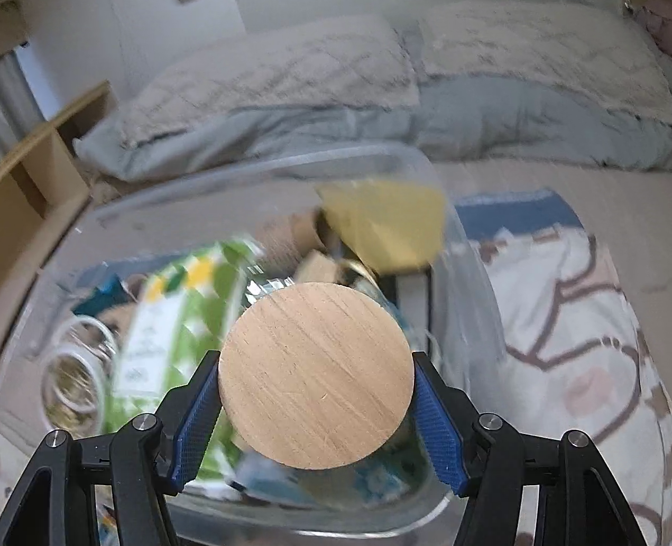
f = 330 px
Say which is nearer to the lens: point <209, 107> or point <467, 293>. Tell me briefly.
It's point <467, 293>.

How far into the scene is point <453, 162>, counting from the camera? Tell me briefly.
It's 573 millimetres away.

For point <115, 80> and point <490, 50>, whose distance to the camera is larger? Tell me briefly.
It would be point <115, 80>.

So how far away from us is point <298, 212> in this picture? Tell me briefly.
Roughly 268 millimetres.

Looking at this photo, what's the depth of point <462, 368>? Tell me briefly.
133 millimetres or so.

